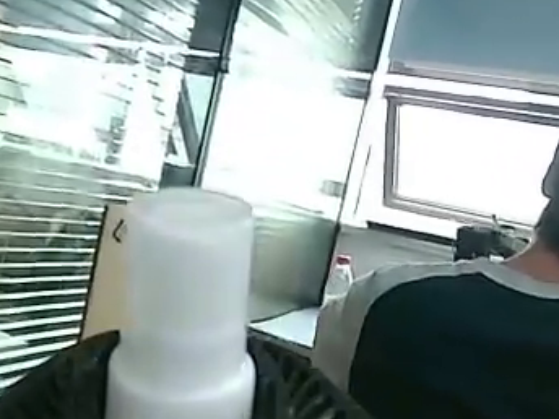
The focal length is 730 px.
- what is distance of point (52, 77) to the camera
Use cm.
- 95.8 centimetres
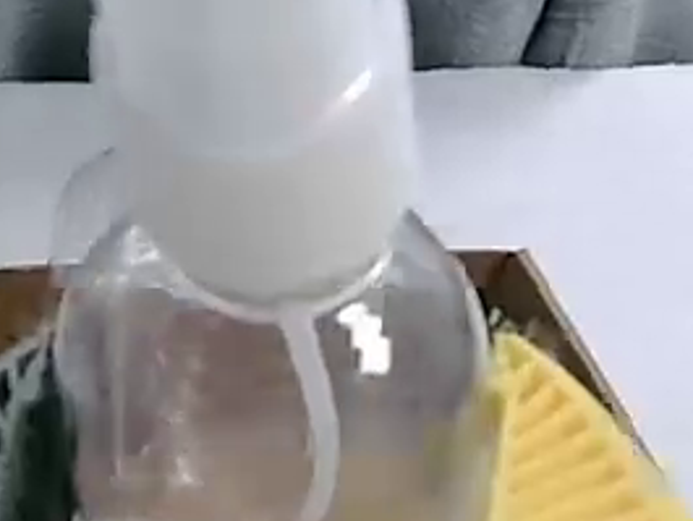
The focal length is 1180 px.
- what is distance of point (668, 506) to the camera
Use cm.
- 9.9 centimetres
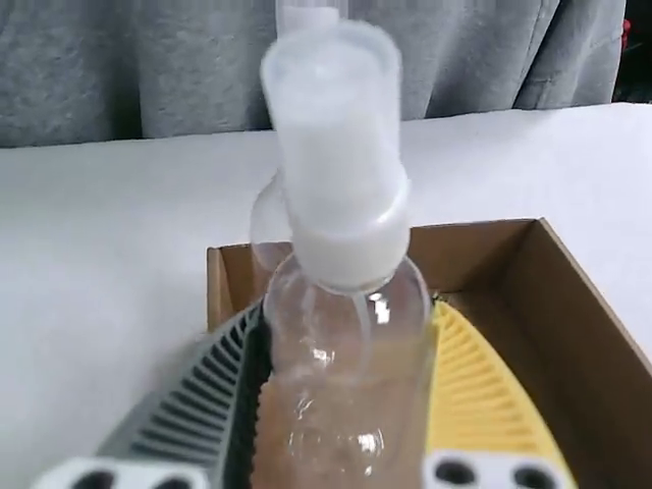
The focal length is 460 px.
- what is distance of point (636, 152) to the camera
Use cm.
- 43.7 centimetres
